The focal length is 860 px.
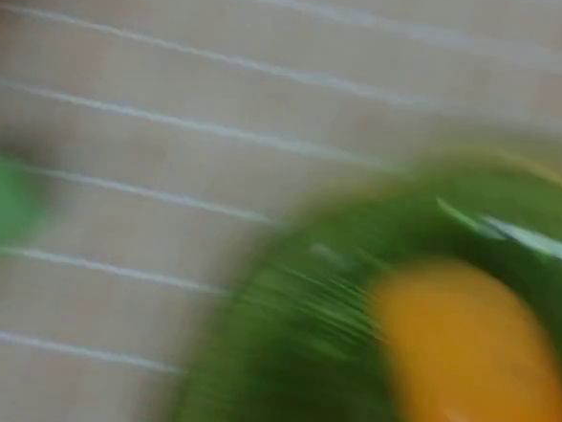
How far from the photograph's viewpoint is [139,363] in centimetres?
41.6

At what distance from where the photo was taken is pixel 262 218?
0.430 m

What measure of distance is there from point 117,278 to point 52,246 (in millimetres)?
35

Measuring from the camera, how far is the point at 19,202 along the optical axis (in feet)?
1.337

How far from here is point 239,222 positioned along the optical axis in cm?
43.0

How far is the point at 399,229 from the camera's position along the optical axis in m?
0.396

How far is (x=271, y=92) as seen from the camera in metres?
0.449

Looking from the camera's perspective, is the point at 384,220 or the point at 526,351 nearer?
the point at 526,351

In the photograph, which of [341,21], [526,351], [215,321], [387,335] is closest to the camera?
[526,351]

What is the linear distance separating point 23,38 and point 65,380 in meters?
0.177

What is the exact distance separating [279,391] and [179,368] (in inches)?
1.98

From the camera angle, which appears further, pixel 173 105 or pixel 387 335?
pixel 173 105

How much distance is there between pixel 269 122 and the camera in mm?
444

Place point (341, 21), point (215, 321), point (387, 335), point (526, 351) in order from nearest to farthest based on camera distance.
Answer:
point (526, 351) → point (387, 335) → point (215, 321) → point (341, 21)

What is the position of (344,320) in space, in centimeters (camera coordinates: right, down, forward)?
(3.0, 5.1, 40.5)

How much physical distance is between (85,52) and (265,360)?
190 millimetres

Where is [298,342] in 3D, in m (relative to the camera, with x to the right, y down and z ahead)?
(0.008, 0.060, 0.399)

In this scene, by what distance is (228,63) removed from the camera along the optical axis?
0.455 metres

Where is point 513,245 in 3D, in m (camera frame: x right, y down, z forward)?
(0.108, 0.016, 0.393)

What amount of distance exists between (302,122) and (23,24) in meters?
0.154

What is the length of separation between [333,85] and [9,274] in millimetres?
181

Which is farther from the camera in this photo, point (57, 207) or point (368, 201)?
point (57, 207)

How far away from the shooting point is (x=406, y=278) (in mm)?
390
